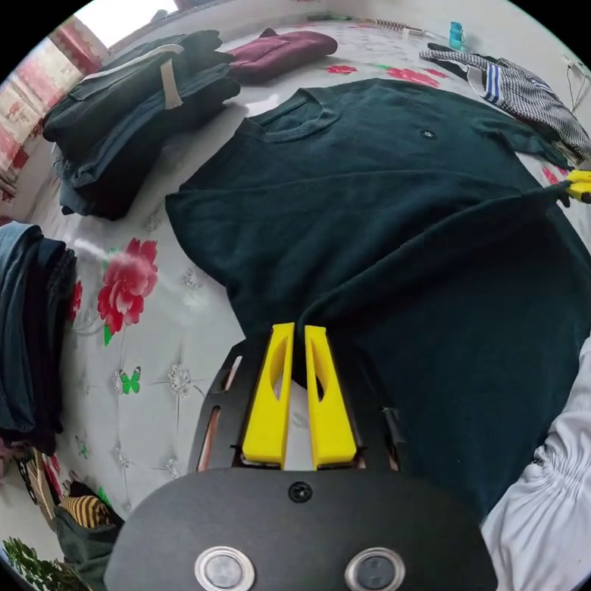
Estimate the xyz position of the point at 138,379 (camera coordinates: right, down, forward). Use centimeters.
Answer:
(-20.2, 9.9, 21.3)

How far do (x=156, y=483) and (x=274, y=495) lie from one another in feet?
0.979

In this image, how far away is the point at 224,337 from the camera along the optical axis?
0.206 m

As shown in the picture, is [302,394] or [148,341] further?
[148,341]

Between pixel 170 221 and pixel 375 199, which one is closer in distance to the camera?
pixel 375 199

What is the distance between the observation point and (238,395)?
0.075 metres

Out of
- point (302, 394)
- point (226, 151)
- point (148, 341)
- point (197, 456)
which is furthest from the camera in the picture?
point (226, 151)

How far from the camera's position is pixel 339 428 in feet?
0.206

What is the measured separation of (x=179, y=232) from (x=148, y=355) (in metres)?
0.154

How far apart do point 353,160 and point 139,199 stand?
34.0cm

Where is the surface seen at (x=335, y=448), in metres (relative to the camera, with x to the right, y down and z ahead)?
(0.013, 0.049, 0.056)

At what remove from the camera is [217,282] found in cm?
22.3

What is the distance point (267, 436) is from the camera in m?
0.060

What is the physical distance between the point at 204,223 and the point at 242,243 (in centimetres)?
6.6

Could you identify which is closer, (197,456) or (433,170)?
(197,456)

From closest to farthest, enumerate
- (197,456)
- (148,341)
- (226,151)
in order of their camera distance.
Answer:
1. (197,456)
2. (148,341)
3. (226,151)

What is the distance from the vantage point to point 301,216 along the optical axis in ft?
0.719

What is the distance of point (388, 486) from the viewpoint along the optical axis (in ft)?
0.126

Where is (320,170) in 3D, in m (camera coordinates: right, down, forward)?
(0.028, -0.148, 0.232)

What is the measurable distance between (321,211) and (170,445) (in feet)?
1.033

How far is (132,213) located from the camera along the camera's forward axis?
29.0 cm

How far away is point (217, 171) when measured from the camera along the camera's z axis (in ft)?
0.866
